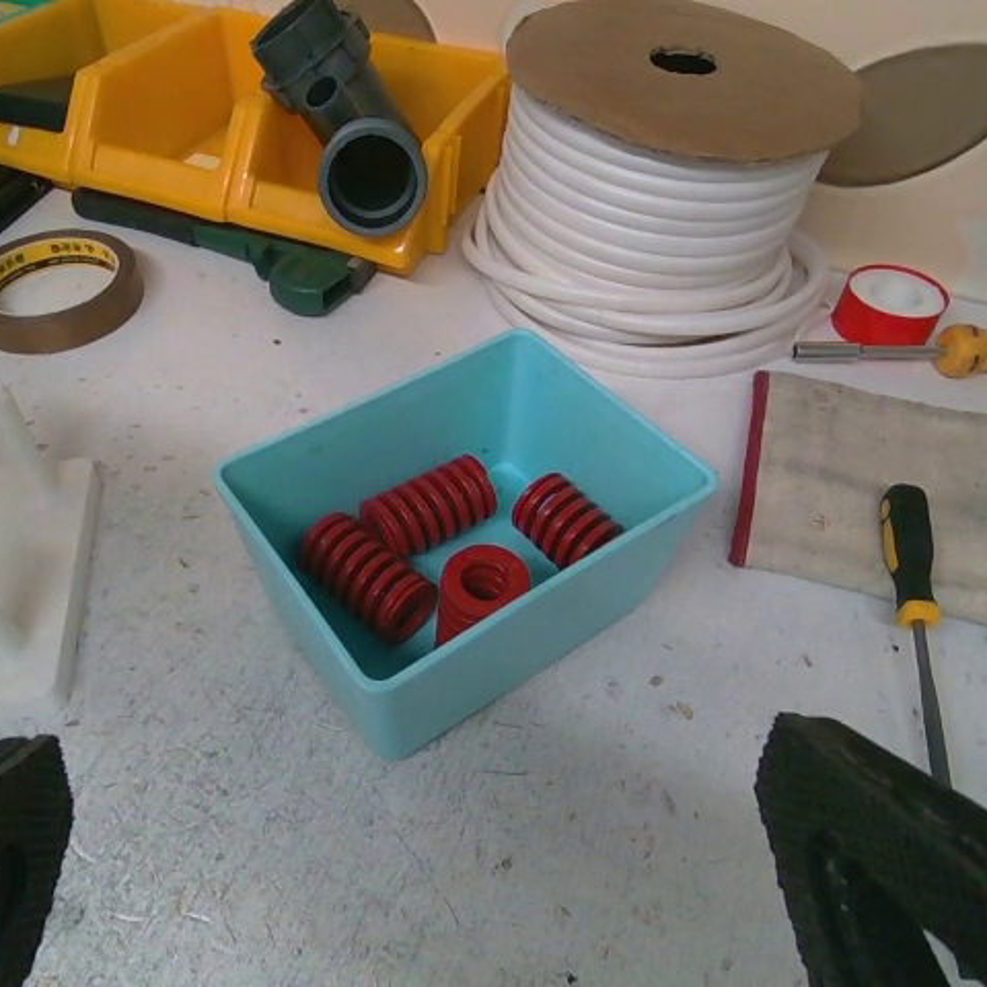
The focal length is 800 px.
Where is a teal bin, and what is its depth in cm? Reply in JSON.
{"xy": [513, 406], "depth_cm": 35.1}
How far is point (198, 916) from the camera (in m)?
0.25
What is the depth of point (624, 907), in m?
0.25
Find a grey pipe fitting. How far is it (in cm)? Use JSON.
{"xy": [311, 52], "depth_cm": 42.2}
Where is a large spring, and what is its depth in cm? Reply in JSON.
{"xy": [377, 585], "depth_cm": 29.1}
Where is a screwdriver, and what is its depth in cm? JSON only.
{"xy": [965, 350], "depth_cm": 39.7}
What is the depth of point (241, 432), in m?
0.39
